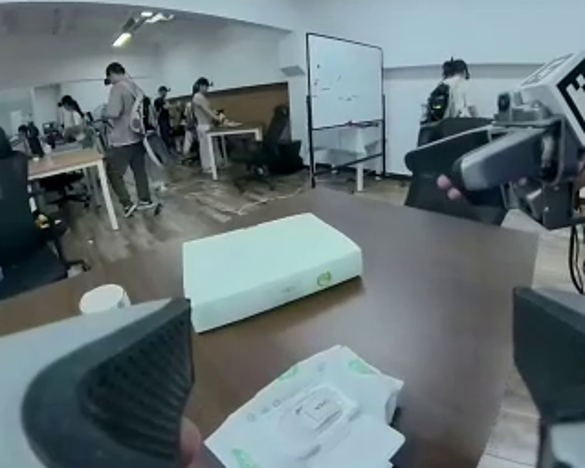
viewer distance to point 413,254 ... 61.7cm
point 435,322 distance from viewpoint ... 42.8cm
farthest of point 475,243 and point 431,219 ... Point 431,219
point 230,404 depth (from camera) ... 36.3cm
point 136,2 distance from viewpoint ... 201.3cm
line length point 230,404 to point 136,2 ... 324.8cm
point 378,158 z distance from camera ... 348.9cm
